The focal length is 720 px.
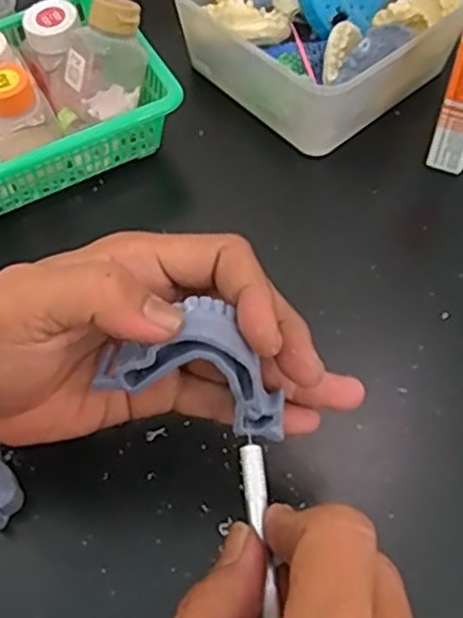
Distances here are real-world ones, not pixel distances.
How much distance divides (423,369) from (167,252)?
0.588 ft

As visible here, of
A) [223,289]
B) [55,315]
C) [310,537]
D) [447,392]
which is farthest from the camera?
[447,392]

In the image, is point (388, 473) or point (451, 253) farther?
point (451, 253)

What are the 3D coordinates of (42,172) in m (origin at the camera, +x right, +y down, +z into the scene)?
(-0.118, -0.084, 0.436)

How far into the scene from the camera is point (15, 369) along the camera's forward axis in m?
0.265

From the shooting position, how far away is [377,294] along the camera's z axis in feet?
1.394

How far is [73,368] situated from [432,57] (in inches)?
12.70

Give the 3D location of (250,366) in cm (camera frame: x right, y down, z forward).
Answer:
(0.7, 2.2, 27.5)

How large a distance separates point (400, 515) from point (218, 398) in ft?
0.381

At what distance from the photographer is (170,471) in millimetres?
372

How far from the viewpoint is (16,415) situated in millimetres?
299

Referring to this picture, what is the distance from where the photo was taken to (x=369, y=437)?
0.380 meters

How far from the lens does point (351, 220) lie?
45.9 centimetres

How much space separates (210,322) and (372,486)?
14.7 cm

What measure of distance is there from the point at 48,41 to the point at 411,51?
0.224 meters

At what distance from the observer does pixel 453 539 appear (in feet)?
1.163

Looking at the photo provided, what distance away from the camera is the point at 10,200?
0.446 m

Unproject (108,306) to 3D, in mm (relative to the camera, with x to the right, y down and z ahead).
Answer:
(-44, -1, 254)

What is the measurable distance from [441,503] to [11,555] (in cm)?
21.3

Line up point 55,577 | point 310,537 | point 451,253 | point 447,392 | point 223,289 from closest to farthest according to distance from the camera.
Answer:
point 310,537 → point 223,289 → point 55,577 → point 447,392 → point 451,253

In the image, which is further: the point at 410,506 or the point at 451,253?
the point at 451,253

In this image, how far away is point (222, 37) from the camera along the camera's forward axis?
0.466 meters

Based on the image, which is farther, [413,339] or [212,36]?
[212,36]
